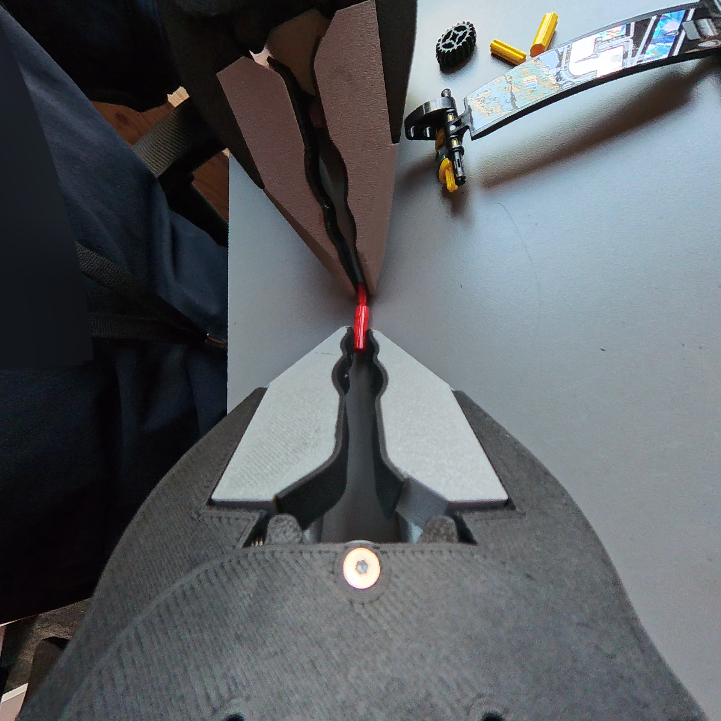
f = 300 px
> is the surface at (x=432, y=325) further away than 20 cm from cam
nope
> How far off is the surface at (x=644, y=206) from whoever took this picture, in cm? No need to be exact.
It's roughly 11 cm from the lens.
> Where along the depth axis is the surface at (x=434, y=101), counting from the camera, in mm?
About 144 mm.
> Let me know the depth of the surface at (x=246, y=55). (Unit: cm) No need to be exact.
12 cm from the camera.
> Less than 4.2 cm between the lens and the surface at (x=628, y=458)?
nope
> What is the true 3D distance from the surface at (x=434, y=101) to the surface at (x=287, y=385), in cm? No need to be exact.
The distance is about 15 cm.
